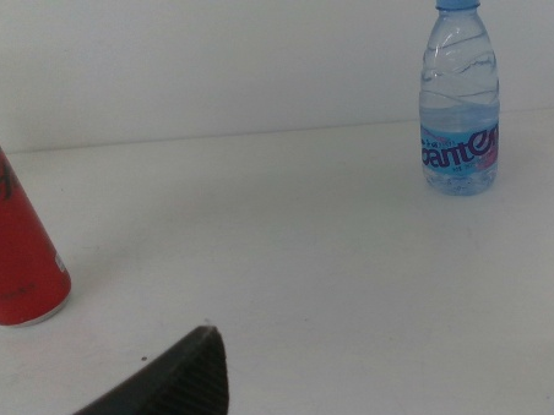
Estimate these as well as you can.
- the slim red soda can near 10,239 less than 50 centimetres from the end effector fingertips
(Y/N)
= Y.
